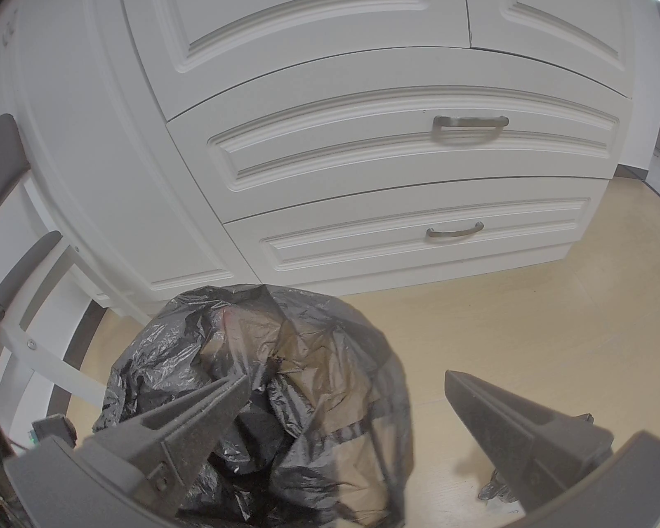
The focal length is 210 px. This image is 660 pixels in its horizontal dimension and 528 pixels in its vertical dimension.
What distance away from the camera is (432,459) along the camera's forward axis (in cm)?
24.1

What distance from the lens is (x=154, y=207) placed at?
0.32 m

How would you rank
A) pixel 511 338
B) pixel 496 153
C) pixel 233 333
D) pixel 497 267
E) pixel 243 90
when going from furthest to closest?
pixel 497 267
pixel 511 338
pixel 496 153
pixel 243 90
pixel 233 333

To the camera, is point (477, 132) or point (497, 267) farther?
point (497, 267)

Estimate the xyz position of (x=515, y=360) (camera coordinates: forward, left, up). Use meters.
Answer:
(0.302, -0.354, -0.184)

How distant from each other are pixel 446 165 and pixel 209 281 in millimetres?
522

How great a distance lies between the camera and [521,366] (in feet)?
0.95

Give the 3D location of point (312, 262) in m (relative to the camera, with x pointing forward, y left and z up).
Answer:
(0.418, 0.034, 0.004)

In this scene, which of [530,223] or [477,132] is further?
[530,223]

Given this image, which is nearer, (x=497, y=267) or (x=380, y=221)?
(x=380, y=221)

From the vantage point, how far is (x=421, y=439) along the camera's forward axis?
0.881 ft

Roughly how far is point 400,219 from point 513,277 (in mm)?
357

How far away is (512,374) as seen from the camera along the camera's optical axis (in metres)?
0.29

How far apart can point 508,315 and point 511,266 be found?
0.13m

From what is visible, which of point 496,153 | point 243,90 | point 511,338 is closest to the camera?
point 243,90

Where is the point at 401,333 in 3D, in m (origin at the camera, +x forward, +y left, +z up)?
(0.413, -0.148, -0.142)

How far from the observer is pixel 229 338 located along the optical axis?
0.16 metres

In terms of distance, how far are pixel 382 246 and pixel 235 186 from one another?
26.6 cm

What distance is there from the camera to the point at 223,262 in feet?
1.38

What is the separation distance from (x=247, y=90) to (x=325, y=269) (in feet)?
1.07

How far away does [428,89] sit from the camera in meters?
0.20

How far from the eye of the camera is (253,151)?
0.26m

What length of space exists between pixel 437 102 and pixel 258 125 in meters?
0.22
